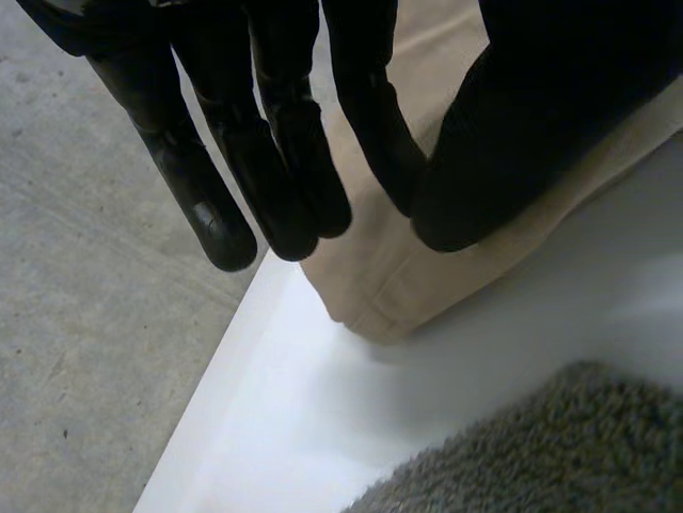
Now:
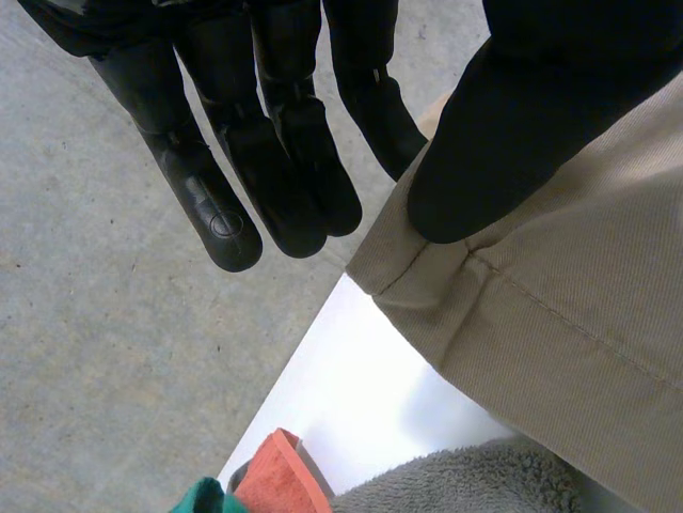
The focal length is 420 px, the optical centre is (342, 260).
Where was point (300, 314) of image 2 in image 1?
[183, 370]
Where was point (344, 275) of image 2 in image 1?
[238, 313]
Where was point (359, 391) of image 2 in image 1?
[264, 435]
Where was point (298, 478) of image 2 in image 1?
out of view
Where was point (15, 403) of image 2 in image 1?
out of view
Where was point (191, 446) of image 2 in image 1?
out of view
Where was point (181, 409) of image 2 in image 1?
out of view
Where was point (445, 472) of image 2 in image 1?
[440, 489]
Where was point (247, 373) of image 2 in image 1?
[111, 462]
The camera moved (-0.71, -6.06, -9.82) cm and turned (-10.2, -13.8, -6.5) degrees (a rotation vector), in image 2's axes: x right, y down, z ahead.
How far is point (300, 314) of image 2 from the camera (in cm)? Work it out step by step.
Match in image 1: (183, 370)
Lens distortion: small
With the camera's turn undone = (183, 370) rotated by (10.2, 13.8, 6.5) degrees = (287, 277)
Shift in y = 277 − 314 = -37 px
Pixels from centre = 277 − 260 = 17 px
Depth = (focal length × move down − pixels from centre × move ahead) / shift = (420 × (-6.06) − 17 × (-9.82)) / (-37) = (-2545.2 − (-166.94)) / (-37) = -2378.26 / (-37) = 64.3 cm
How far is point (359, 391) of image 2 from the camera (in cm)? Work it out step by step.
Match in image 1: (264, 435)
Lens distortion: small
With the camera's turn undone = (264, 435) rotated by (10.2, 13.8, 6.5) degrees = (354, 346)
Shift in y = 346 − 391 = -45 px
Pixels from centre = 346 − 260 = 86 px
Depth = (focal length × move down − pixels from centre × move ahead) / shift = (420 × (-6.06) − 86 × (-9.82)) / (-45) = (-2545.2 − (-844.52)) / (-45) = -1700.68 / (-45) = 37.8 cm
